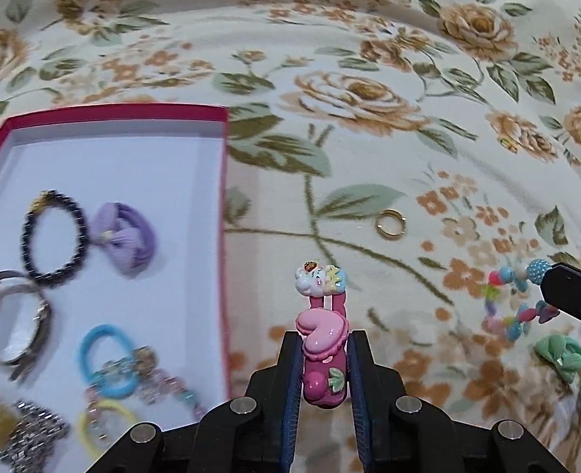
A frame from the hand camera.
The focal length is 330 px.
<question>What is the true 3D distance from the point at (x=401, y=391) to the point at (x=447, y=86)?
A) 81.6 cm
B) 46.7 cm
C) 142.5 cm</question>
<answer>B</answer>
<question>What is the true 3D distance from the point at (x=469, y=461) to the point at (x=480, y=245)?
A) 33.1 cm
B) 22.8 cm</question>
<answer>B</answer>
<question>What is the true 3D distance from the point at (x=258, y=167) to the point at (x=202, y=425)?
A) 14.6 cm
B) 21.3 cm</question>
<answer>B</answer>
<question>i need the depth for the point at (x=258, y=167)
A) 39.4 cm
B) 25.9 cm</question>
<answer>B</answer>
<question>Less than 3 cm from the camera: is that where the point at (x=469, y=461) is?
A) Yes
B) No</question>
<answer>B</answer>
